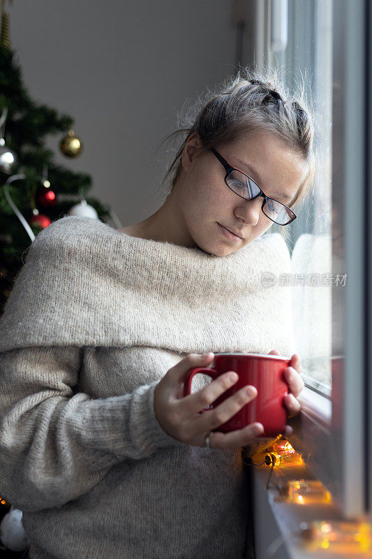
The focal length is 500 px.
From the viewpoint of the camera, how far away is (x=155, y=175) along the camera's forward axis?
2.44 meters

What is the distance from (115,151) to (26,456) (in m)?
1.98

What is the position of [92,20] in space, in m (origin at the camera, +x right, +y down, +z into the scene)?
(-0.46, -1.27, 2.46)

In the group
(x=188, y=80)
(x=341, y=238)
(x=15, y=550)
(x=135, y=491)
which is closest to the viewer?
(x=341, y=238)

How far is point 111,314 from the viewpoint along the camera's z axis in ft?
2.54

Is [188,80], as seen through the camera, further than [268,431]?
Yes

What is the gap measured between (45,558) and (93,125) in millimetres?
2100

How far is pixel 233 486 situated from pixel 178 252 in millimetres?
369

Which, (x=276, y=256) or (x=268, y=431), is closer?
(x=268, y=431)

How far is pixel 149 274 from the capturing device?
81 cm

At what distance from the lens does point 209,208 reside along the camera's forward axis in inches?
32.0

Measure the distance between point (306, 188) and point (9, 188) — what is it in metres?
1.19

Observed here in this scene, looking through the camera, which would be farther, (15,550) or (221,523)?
(15,550)

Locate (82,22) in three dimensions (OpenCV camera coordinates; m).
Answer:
(-0.51, -1.26, 2.46)

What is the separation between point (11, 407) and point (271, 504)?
16.1 inches

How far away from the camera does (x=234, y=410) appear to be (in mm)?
555

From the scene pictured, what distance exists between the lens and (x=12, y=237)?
176cm

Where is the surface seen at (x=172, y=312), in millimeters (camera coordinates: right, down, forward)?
(-23, 53, 809)

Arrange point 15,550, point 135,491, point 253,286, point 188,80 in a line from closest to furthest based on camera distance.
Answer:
1. point 135,491
2. point 253,286
3. point 15,550
4. point 188,80

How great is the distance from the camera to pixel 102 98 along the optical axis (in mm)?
2473

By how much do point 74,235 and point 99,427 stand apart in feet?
1.07

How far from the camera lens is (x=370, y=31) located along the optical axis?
0.46 m

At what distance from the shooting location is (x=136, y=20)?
8.02 feet
